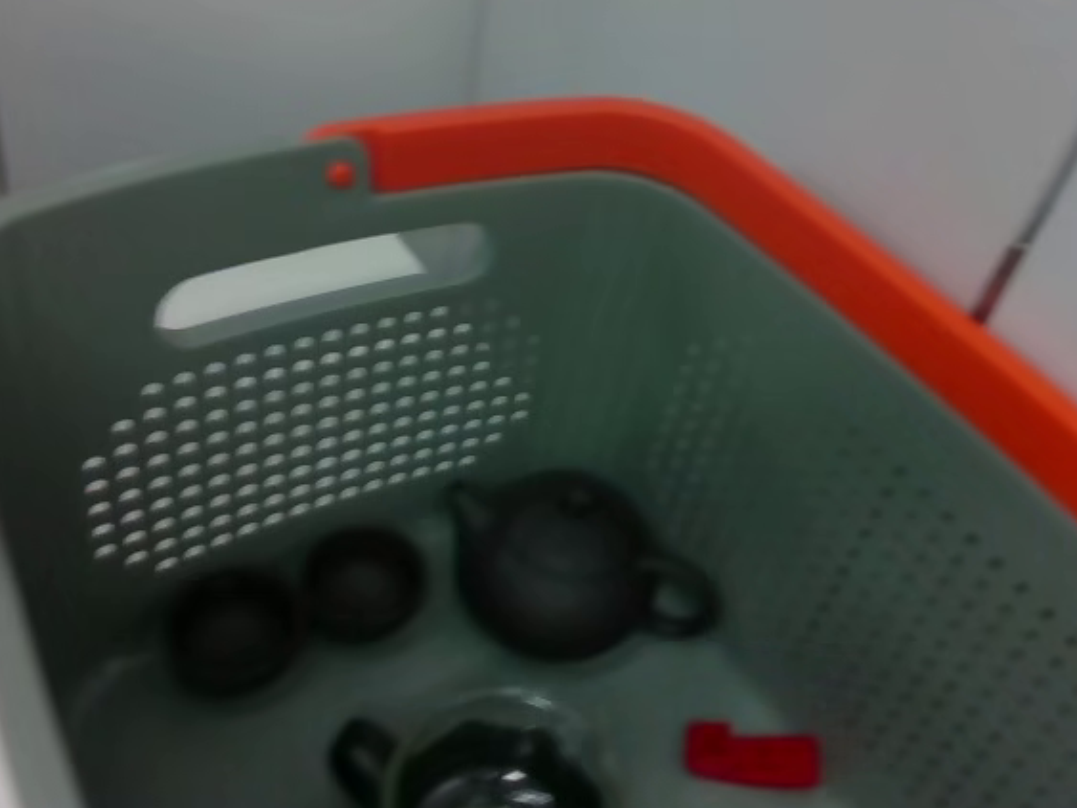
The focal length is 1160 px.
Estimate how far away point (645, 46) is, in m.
0.55
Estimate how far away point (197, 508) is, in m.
0.40
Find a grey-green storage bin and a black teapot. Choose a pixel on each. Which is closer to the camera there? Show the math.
Grey-green storage bin: pixel (953, 571), depth ≈ 36.9 cm
Black teapot: pixel (563, 571), depth ≈ 42.5 cm
Comparison: 36.9 < 42.5
Answer: grey-green storage bin
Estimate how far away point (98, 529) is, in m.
0.38
